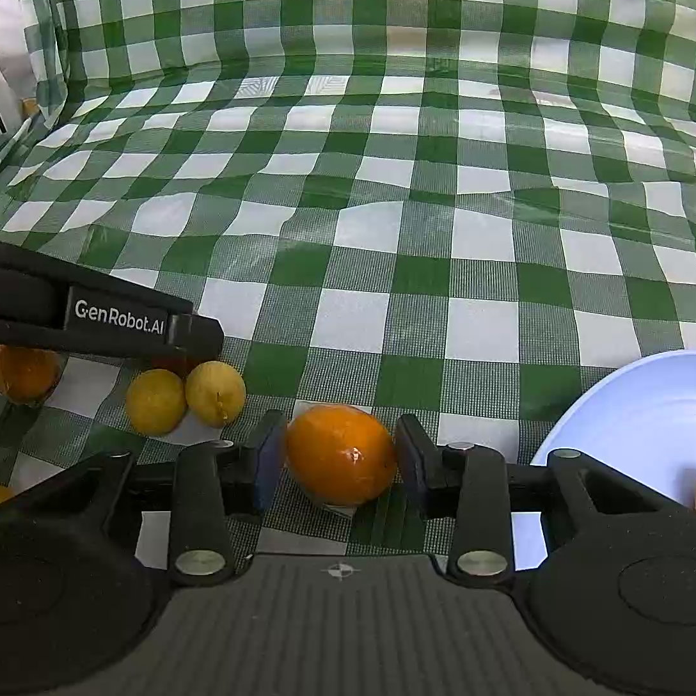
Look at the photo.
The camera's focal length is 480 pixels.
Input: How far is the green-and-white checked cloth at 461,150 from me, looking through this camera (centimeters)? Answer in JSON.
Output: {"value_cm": 29.4}
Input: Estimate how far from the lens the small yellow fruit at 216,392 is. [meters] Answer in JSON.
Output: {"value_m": 0.185}
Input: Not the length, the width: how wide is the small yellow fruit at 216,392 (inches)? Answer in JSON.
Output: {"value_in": 1.0}
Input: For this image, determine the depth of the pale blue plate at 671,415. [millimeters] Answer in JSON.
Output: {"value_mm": 165}
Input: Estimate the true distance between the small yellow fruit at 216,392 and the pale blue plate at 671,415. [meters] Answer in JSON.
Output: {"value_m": 0.192}
